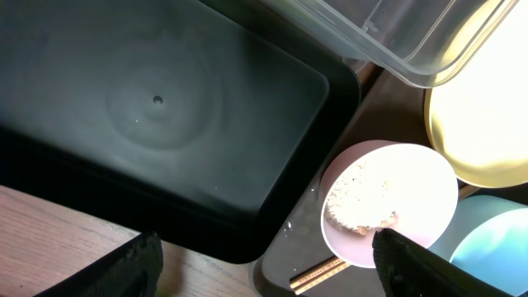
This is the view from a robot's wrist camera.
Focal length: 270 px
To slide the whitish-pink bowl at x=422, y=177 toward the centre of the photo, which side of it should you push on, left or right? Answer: right
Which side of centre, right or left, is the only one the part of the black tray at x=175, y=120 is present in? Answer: left
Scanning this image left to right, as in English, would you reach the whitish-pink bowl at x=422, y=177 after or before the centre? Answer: after
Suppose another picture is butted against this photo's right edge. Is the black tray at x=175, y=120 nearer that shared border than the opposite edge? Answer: no
